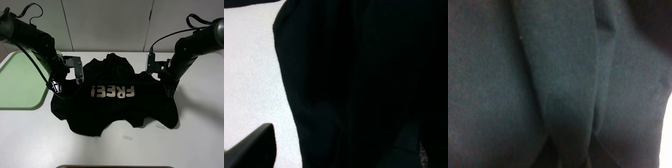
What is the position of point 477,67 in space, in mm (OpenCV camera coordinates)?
(-42, -8, 123)

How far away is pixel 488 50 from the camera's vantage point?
0.403ft

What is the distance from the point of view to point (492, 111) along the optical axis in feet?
0.411

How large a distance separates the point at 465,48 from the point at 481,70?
0.51 inches

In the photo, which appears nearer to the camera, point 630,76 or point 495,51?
point 495,51

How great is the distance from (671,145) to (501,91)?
0.082m

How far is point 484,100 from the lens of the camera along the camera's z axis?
125 millimetres

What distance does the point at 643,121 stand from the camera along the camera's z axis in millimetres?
149

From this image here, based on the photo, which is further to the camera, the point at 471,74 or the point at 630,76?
the point at 630,76

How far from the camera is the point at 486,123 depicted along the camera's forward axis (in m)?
0.124

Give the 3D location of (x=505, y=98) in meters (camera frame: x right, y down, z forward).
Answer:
(-0.028, 0.008, 0.126)

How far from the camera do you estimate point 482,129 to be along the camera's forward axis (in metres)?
0.124

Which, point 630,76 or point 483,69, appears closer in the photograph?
point 483,69

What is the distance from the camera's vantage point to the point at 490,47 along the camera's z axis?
12.3 cm

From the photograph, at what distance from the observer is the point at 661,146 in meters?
0.099

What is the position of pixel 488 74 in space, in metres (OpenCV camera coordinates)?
(-0.036, -0.005, 0.125)

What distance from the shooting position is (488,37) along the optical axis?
0.122 meters

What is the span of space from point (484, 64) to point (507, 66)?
11mm

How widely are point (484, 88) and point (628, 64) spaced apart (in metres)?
0.083

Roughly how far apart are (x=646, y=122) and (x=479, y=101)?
9.9 centimetres
